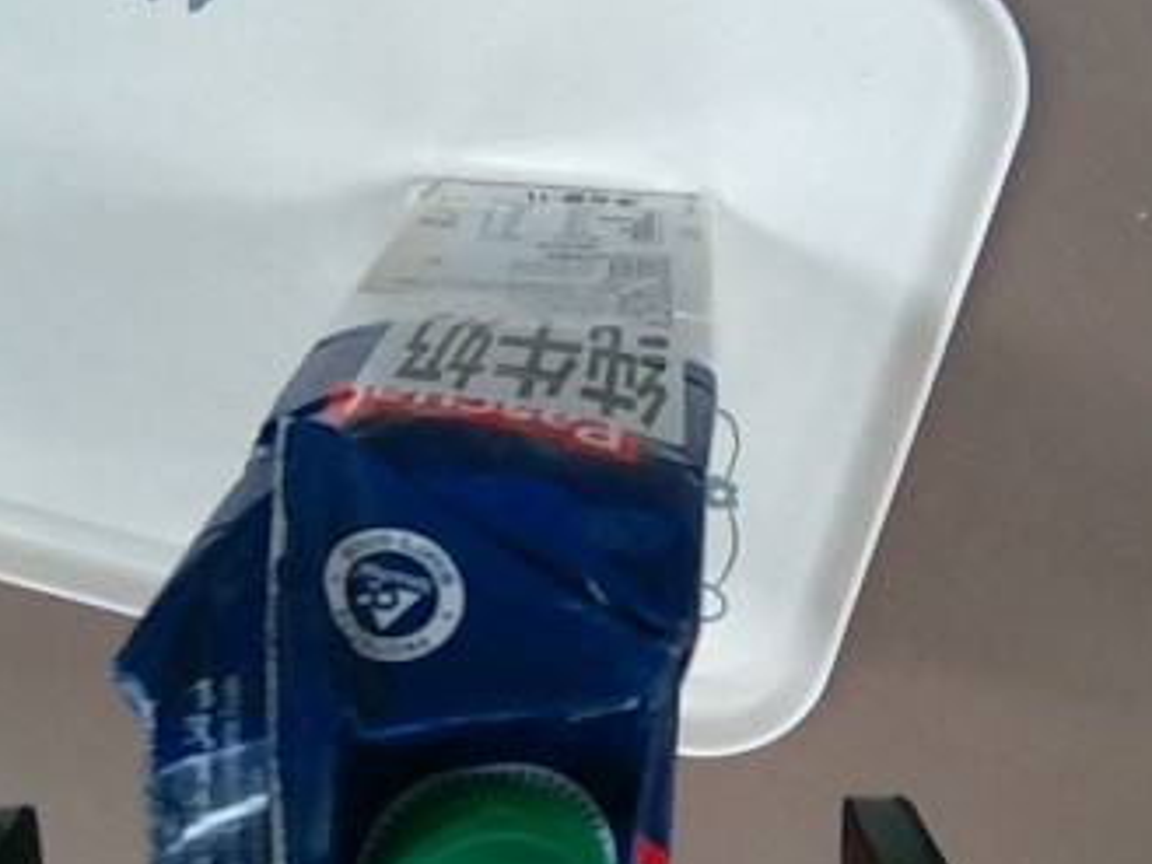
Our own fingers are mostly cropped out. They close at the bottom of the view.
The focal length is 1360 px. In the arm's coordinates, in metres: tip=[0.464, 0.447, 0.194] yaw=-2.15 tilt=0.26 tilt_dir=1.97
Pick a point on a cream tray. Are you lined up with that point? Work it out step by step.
Cream tray: pixel (36, 257)
Spot straight below the gripper: (444, 823)
Gap right in the picture ~ -0.150 m
Gap up in the picture ~ 0.012 m
Picture right, in the arm's axes = (cos(yaw), sin(yaw)) = (cos(-2.15), sin(-2.15)) = (-0.547, -0.837)
Picture up, in the arm's axes = (-sin(yaw), cos(yaw)) = (0.837, -0.547)
Move = gap right * picture right + gap up * picture up = -0.150 * (-0.547, -0.837) + 0.012 * (0.837, -0.547) = (0.092, 0.119) m
Target = tip + move = (0.464, 0.447) + (0.092, 0.119) = (0.556, 0.566) m
Distance to move = sqrt(0.092**2 + 0.119**2) = 0.150 m
Lined up (within 0.02 m)? 0.150 >= 0.02, so no
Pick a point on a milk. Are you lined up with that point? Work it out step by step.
Milk: pixel (460, 680)
Spot straight below the gripper: (444, 823)
Gap right in the picture ~ 0.002 m
Gap up in the picture ~ 0.019 m
Picture right, in the arm's axes = (cos(yaw), sin(yaw)) = (cos(-2.15), sin(-2.15)) = (-0.547, -0.837)
Picture up, in the arm's axes = (-sin(yaw), cos(yaw)) = (0.837, -0.547)
Move = gap right * picture right + gap up * picture up = 0.002 * (-0.547, -0.837) + 0.019 * (0.837, -0.547) = (0.015, -0.012) m
Target = tip + move = (0.464, 0.447) + (0.015, -0.012) = (0.479, 0.435) m
Distance to move = sqrt(0.015**2 + (-0.012)**2) = 0.019 m
Lined up (within 0.02 m)? 0.019 < 0.02, so yes
